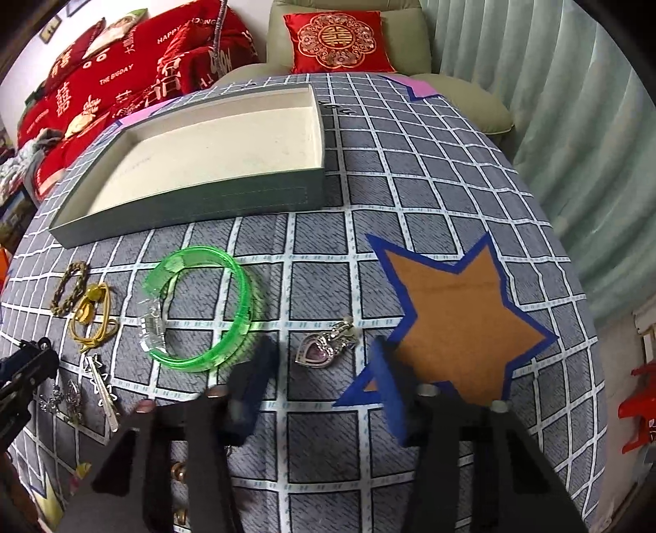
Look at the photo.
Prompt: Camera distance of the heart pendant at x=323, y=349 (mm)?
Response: 126 mm.

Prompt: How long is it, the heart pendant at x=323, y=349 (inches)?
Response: 1.4 in.

